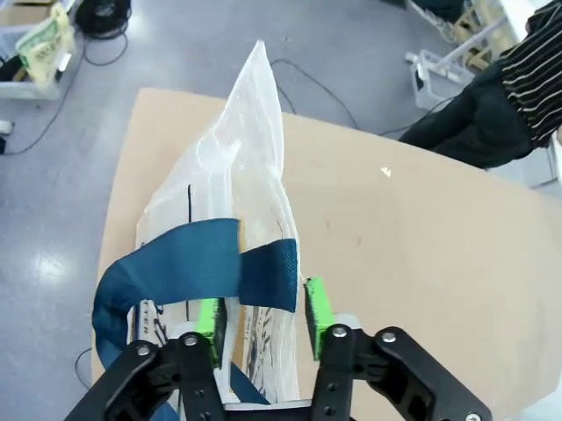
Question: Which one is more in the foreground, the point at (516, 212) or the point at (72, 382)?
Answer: The point at (516, 212).

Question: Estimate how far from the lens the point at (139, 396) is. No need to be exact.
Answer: 8 centimetres.

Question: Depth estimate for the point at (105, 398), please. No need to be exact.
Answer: 7 centimetres.

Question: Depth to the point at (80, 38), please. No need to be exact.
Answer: 132 centimetres.

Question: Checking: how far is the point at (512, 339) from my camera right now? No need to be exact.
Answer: 55 centimetres.

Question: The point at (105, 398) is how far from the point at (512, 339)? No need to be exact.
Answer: 78 centimetres.

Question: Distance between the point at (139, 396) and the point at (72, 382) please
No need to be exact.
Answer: 148 centimetres.

